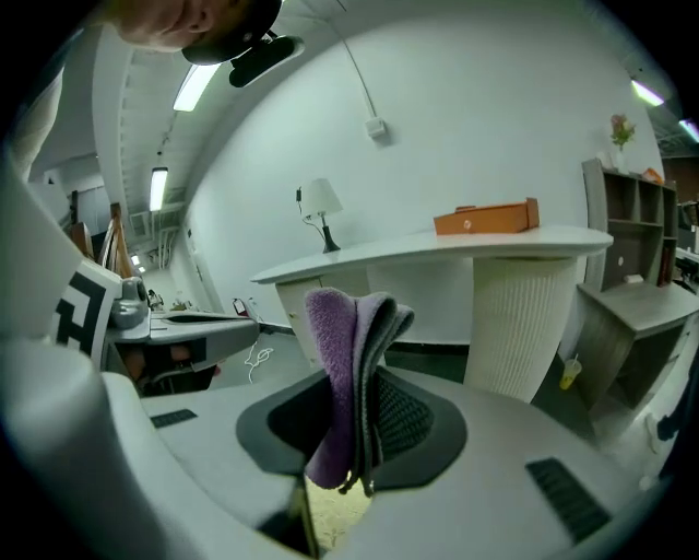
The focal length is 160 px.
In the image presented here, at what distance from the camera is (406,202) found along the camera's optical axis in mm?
741

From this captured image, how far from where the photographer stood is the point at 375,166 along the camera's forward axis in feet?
2.428

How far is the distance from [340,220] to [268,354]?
53.28 inches

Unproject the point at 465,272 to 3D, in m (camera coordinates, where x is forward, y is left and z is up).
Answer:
(0.707, -0.565, 0.055)

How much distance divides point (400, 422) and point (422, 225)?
2.740ft

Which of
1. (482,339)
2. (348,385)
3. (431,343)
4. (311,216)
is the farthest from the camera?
(431,343)

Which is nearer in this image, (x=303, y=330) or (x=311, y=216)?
(x=303, y=330)

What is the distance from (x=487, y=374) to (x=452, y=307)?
1.576ft

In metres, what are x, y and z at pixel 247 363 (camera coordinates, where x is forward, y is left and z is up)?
(1.309, 0.957, -0.743)

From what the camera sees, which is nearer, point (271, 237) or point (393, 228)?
point (393, 228)

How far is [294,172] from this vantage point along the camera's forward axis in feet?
3.159

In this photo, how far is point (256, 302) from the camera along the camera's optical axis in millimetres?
1812

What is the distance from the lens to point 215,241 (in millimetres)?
1903

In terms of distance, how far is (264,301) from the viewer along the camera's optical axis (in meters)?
1.690

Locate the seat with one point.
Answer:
(328, 525)

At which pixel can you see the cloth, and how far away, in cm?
(341, 372), 8.8 cm

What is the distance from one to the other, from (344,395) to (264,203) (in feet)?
4.898

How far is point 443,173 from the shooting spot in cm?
60.9

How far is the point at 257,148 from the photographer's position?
1.039m
